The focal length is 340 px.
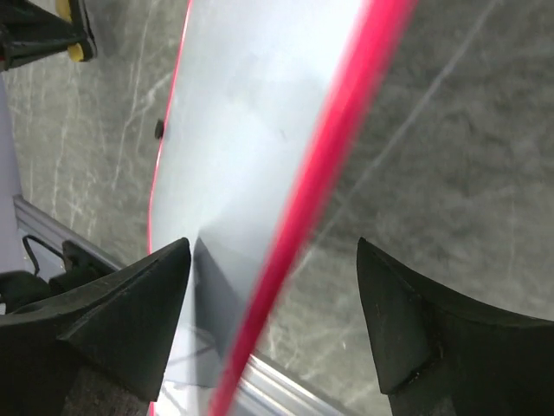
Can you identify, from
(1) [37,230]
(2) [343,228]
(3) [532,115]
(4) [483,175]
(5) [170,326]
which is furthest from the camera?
(1) [37,230]

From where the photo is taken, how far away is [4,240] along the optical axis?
70.0 centimetres

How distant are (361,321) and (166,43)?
34.4 cm

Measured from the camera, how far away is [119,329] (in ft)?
0.289

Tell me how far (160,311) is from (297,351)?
290 millimetres

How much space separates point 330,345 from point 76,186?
0.460 m

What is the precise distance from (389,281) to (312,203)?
41mm

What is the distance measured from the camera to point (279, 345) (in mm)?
383

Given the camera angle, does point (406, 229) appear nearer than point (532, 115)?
No

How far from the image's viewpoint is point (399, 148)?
0.846 feet

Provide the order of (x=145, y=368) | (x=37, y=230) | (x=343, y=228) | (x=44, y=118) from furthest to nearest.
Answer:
1. (x=37, y=230)
2. (x=44, y=118)
3. (x=343, y=228)
4. (x=145, y=368)

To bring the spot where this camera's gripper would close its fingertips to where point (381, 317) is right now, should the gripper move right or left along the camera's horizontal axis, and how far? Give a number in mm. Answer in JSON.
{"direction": "right", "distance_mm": 36}

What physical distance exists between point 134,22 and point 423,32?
31.1 cm

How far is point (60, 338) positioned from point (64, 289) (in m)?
0.526

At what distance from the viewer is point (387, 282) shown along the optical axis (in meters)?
0.101

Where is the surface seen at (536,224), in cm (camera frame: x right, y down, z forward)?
(16.7, 1.2, 22.3)

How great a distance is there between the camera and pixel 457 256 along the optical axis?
0.255 m

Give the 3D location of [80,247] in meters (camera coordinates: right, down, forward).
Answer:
(-0.347, 0.070, 0.574)

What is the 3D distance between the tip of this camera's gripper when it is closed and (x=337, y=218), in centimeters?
16.1

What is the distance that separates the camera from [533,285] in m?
0.233

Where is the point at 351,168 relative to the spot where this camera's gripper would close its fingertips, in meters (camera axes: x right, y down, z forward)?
(0.061, -0.050, 0.133)

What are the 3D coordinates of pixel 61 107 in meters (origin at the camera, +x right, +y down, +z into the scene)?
(-0.332, -0.148, 0.502)

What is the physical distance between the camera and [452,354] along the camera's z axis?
6.2 cm

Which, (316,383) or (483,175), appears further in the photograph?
(316,383)

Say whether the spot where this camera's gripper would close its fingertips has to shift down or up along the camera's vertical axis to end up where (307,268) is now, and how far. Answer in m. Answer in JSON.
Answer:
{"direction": "down", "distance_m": 0.042}

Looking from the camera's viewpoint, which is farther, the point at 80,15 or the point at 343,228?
the point at 80,15

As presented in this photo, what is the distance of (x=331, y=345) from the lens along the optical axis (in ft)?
1.123
